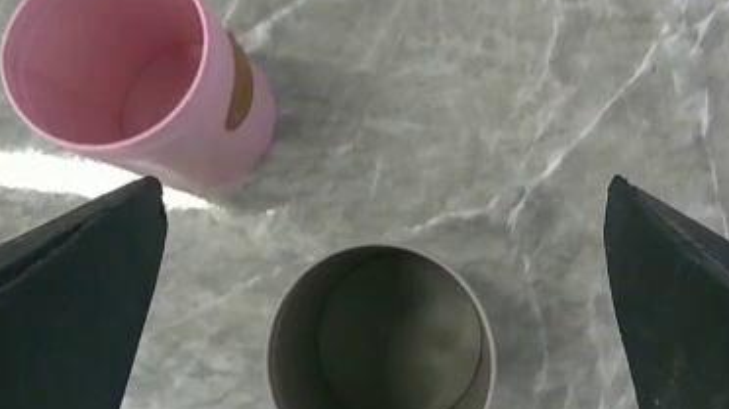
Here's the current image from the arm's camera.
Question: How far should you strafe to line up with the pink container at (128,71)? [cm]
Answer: Left by 18.1 cm

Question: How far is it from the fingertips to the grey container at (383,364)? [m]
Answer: 0.355 m

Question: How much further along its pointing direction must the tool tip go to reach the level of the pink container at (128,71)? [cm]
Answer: 26.1 cm

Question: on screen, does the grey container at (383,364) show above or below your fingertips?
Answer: Below

